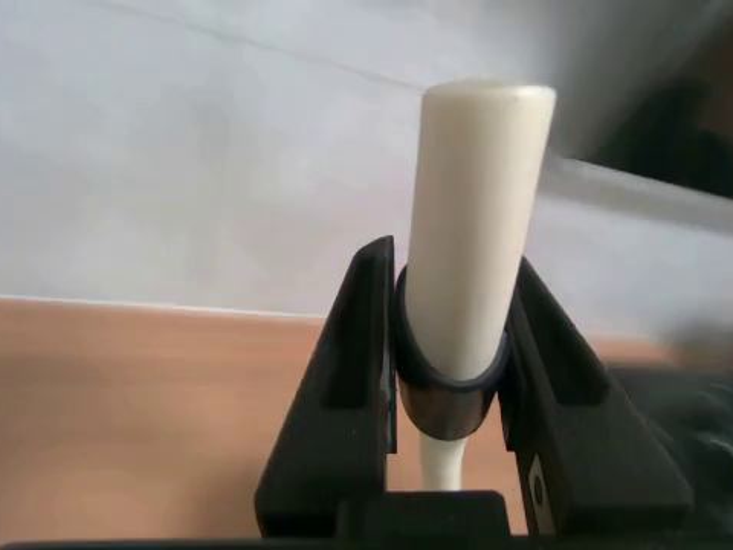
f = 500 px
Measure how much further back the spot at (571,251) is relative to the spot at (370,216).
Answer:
Roughly 14.1 centimetres
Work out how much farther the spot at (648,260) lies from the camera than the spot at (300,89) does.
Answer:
Roughly 33.5 centimetres
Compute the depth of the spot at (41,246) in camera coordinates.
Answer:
Roughly 62.5 centimetres
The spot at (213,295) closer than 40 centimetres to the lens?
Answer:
Nope
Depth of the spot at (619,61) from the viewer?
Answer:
Roughly 64.8 centimetres
